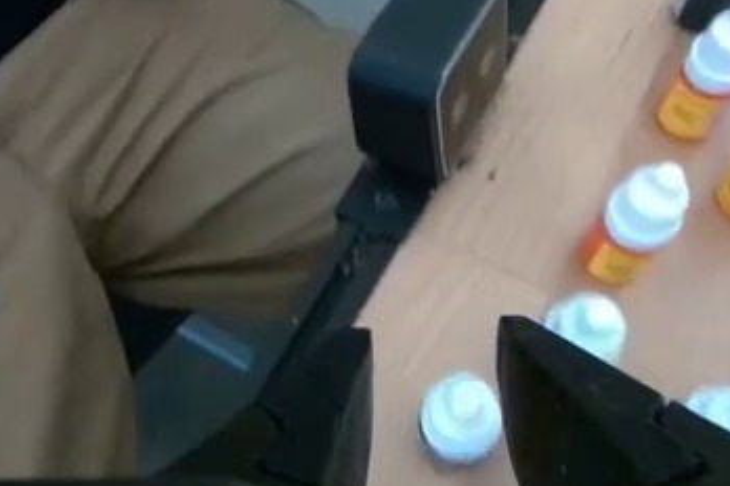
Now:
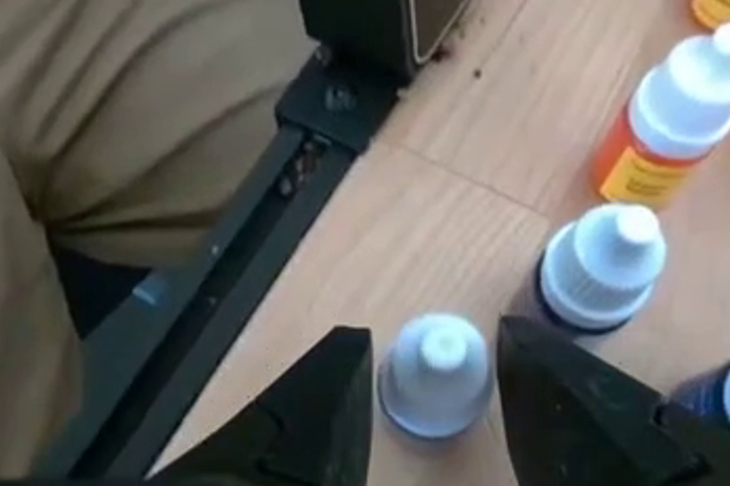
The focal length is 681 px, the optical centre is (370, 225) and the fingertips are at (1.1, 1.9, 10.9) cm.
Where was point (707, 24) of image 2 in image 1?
[670, 131]
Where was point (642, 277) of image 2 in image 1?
[608, 348]
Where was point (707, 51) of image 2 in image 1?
[653, 182]
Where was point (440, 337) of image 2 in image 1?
[465, 389]
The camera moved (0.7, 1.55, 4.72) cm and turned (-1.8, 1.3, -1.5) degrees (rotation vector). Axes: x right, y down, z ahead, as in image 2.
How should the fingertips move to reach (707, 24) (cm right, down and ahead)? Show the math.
Same point in image 1: (670, 131)
Lens distortion: small
With the camera's turn undone = (670, 131) rotated by (1.8, -1.3, 1.5) degrees = (656, 118)
Disparity in y = 118 − 24 = 94 px
Pixels from centre = 118 − 225 = -107 px
Depth = (focal length × move down − pixels from centre × move ahead) / disparity = (681 × 1.55 − (-107) × 4.72) / 94 = (1055.55 − (-505.04)) / 94 = 1560.59 / 94 = 16.6 cm
Right of the camera = (x − centre x) × depth / focal length = (707 − 370) × 16.6 / 681 = 8.2 cm
Down from the camera = (y − centre y) × depth / focal length = (24 − 225) × 16.6 / 681 = -4.9 cm
Offset = (right, down, depth) − fingertips = (8.2, -4.9, 16.6) − (1.1, 1.9, 10.9) = (7.1, -6.8, 5.7) cm
Would closing now pinch that exact spot? no
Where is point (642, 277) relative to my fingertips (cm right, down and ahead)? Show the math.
Same point in image 1: (608, 348)
Lens distortion: small
With the camera's turn undone = (608, 348) rotated by (1.8, -1.3, 1.5) degrees = (587, 331)
Disparity in x = 587 − 642 = -55 px
Pixels from centre = 587 − 370 = 217 px
Depth = (focal length × move right − pixels from centre × move ahead) / disparity = (681 × 0.7 − 217 × 4.72) / (-55) = (476.7 − 1024.24) / (-55) = -547.54 / (-55) = 10.0 cm
Right of the camera = (x − centre x) × depth / focal length = (642 − 370) × 10.0 / 681 = 4.0 cm
Down from the camera = (y − centre y) × depth / focal length = (277 − 225) × 10.0 / 681 = 0.8 cm
Offset = (right, down, depth) − fingertips = (4.0, 0.8, 10.0) − (1.1, 1.9, 10.9) = (2.9, -1.1, -0.9) cm
Would closing now pinch that exact spot? maybe
